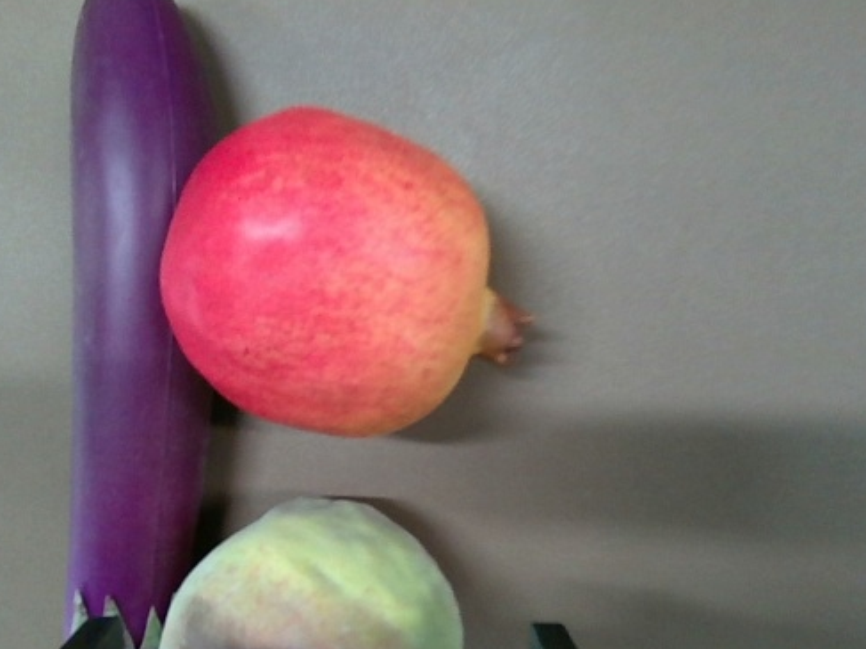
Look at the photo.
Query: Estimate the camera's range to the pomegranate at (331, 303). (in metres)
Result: Around 0.135m.
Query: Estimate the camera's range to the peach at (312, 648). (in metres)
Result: Around 0.153m.
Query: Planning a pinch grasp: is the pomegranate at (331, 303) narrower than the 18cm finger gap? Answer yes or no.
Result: yes
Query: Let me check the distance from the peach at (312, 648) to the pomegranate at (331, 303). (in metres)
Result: Roughly 0.077m in a straight line.
